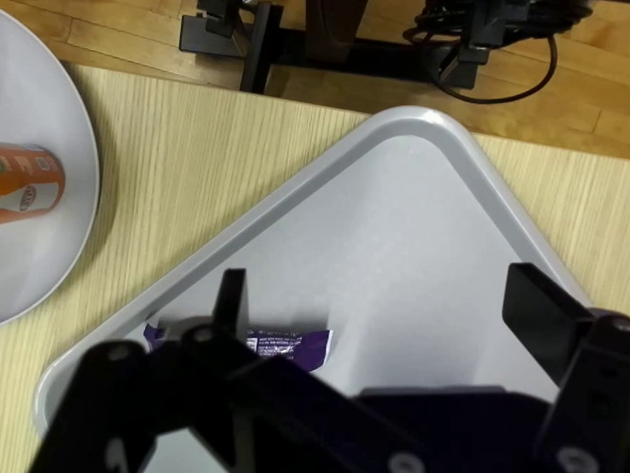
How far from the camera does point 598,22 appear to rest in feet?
3.721

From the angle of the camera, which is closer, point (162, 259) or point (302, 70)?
point (162, 259)

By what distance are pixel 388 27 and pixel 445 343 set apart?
88.9 centimetres

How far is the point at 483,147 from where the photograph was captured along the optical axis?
377 mm

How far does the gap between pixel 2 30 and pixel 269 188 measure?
22.6 cm

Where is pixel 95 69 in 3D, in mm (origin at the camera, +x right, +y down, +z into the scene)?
(-166, -126, 354)

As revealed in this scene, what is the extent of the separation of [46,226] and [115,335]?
0.330 ft

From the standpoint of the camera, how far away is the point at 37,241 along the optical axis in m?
0.365

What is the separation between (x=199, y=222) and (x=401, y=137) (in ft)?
0.556

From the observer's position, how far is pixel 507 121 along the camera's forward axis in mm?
1158

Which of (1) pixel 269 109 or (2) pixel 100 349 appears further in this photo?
(1) pixel 269 109

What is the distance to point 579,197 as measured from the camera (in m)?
0.383

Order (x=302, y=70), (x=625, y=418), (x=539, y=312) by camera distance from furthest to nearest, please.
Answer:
(x=302, y=70) → (x=539, y=312) → (x=625, y=418)

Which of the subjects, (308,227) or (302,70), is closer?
(308,227)

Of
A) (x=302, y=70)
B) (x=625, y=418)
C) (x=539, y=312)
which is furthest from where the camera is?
(x=302, y=70)

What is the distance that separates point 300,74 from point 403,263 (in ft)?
2.694

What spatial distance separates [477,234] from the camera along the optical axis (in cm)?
38.6

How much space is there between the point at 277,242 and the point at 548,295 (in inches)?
10.17

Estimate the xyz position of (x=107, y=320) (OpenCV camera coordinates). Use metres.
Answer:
(-0.165, 0.067, 0.372)

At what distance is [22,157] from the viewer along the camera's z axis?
30.4cm

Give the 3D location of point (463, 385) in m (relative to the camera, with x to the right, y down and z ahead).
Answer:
(0.120, 0.121, 0.400)

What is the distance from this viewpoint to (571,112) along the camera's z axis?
1.162 metres

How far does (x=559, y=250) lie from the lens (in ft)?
1.279
